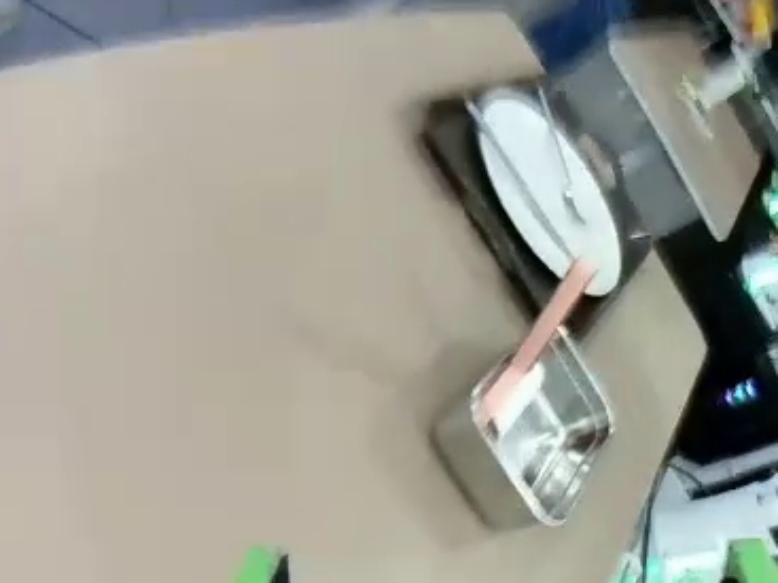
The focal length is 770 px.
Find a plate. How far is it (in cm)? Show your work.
Position in the image: (514, 115)
Opposite edges: (488, 93), (610, 289)
Span in pixels = sqrt((610 - 488)^2 + (289 - 93)^2) = 231 px
Actual span ≈ 26.6 cm
Distance from the camera = focal length * actual span / span in pixels = 770 * 26.6 / 231 = 88.7 cm
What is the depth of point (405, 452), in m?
0.554
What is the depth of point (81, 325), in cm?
38.6
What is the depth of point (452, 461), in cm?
57.6
